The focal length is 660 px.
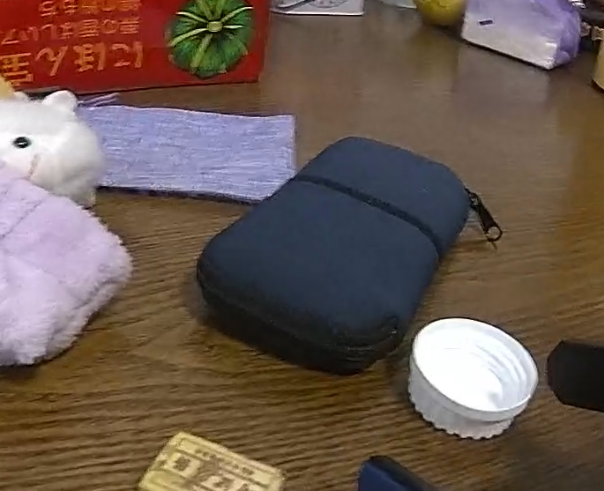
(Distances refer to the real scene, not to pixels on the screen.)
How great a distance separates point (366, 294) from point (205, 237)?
0.273ft

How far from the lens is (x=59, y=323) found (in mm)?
177

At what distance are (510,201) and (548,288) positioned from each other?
75 millimetres

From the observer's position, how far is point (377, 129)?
0.387 meters

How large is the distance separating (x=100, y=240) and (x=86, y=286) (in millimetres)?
16

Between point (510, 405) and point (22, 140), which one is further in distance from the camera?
point (22, 140)

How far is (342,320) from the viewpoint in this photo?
19.4cm

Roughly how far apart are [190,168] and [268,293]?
122 mm

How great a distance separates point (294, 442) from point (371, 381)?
37 millimetres

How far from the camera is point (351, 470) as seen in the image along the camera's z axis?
6.91 inches

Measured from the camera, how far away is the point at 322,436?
7.24 inches

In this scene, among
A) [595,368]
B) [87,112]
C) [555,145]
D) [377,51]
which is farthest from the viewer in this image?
[377,51]

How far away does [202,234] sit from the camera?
0.862 feet

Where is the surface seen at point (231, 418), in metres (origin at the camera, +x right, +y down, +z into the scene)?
(-0.020, 0.050, 0.185)

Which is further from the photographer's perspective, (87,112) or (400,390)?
(87,112)

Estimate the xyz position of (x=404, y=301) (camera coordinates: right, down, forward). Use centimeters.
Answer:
(3.3, 1.8, 21.0)

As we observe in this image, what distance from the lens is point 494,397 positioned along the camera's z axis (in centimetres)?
18.5

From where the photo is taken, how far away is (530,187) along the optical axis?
0.352 m

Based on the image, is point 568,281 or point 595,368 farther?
point 568,281

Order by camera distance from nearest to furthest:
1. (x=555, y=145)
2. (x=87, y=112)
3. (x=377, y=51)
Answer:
(x=87, y=112) → (x=555, y=145) → (x=377, y=51)

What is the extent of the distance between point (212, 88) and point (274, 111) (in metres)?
0.049

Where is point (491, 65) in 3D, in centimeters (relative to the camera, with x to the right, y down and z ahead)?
(17.5, -16.0, 56.1)

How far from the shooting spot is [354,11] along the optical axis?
2.139ft
